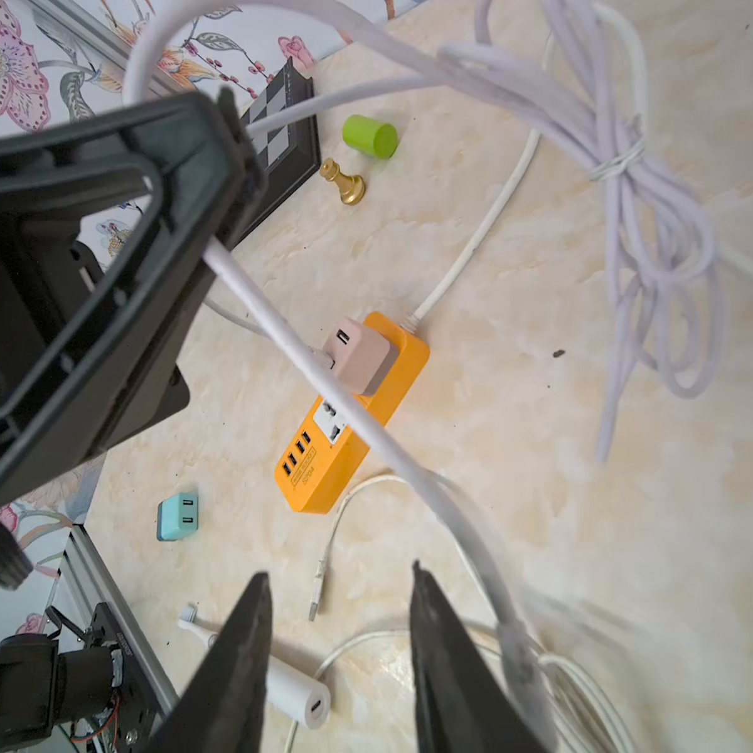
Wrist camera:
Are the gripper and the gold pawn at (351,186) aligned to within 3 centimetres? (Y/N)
N
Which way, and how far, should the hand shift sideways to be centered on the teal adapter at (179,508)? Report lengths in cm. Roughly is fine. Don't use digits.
left eighteen centimetres
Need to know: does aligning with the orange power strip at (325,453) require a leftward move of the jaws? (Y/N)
Y
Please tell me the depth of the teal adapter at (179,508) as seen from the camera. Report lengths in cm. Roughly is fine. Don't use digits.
forty-seven centimetres
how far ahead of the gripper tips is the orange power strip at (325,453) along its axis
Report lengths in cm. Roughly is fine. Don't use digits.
twenty centimetres
